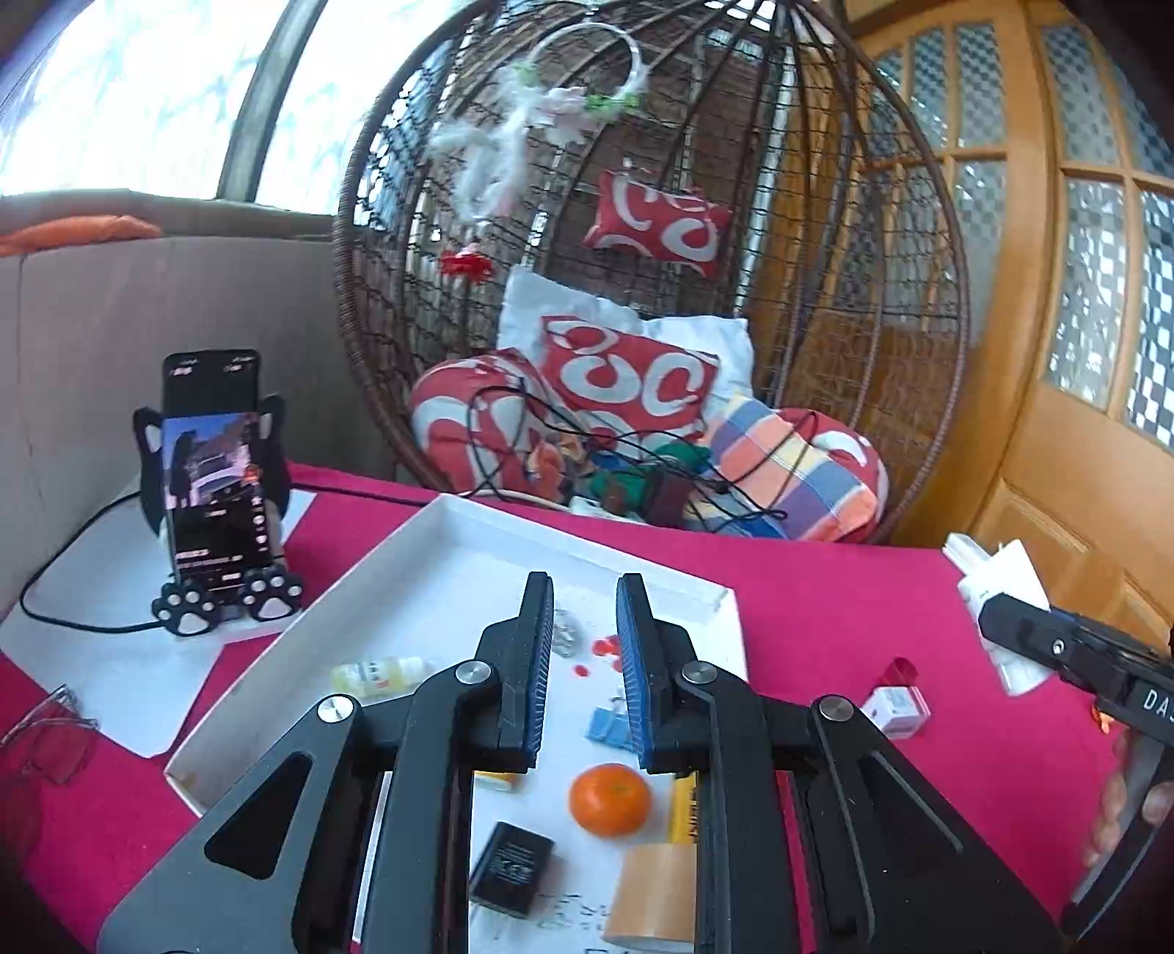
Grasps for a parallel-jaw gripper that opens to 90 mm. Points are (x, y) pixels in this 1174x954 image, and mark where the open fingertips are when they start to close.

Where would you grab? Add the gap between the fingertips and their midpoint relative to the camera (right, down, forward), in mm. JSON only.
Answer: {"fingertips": [[555, 775], [655, 840]], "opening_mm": 63, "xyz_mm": [12, 167, 185]}

